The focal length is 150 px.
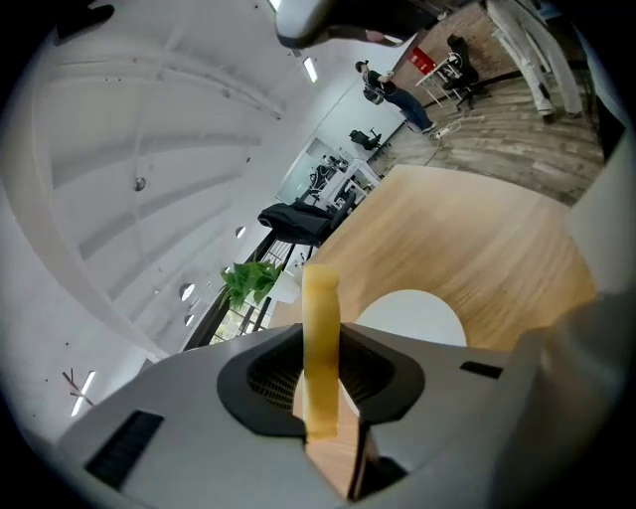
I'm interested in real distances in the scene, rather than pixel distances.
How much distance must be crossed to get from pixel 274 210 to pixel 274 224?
12.5 cm

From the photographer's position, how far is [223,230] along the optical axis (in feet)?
20.605

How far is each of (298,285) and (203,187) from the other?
15.546 ft

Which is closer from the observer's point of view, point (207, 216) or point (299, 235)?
point (299, 235)

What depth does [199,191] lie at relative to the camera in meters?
3.394

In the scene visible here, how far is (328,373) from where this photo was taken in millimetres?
78

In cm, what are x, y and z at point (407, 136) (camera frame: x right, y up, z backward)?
(207.0, 265.8, -260.8)

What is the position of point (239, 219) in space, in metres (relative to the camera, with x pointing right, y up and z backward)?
(-3.605, 1.572, -6.470)

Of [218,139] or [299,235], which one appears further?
[218,139]

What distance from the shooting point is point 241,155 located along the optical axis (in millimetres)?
4182

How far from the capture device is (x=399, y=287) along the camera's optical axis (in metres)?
0.199

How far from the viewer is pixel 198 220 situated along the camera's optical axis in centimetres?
413.1

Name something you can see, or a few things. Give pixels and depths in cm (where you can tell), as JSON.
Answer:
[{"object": "plate", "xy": [411, 317]}, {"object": "bread", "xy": [320, 337], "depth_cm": 7.6}]

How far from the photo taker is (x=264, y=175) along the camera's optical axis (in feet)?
17.630

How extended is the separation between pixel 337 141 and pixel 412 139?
106.64 inches

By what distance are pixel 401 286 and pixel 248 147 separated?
5.872 m

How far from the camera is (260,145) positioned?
4.512 m

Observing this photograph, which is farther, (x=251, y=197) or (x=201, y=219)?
(x=251, y=197)
